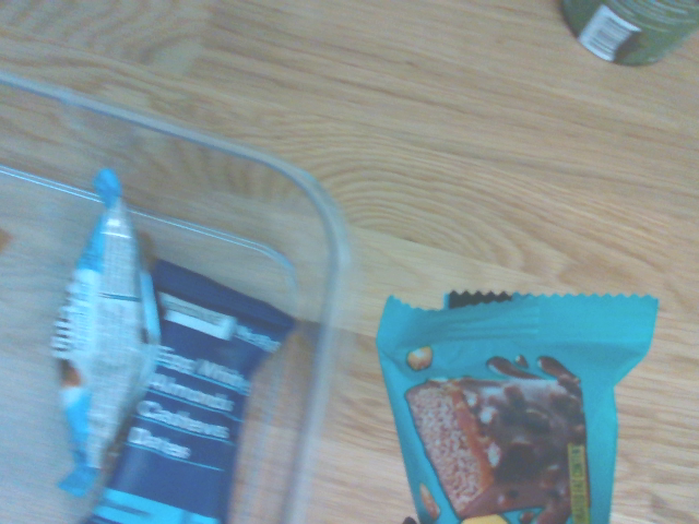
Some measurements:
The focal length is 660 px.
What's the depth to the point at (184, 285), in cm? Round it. 29 centimeters
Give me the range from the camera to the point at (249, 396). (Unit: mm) 294 millimeters
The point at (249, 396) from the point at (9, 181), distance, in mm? 146 millimeters
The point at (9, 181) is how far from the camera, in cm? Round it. 30 centimeters
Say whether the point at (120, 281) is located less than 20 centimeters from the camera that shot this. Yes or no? no
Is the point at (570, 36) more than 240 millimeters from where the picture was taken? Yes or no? yes
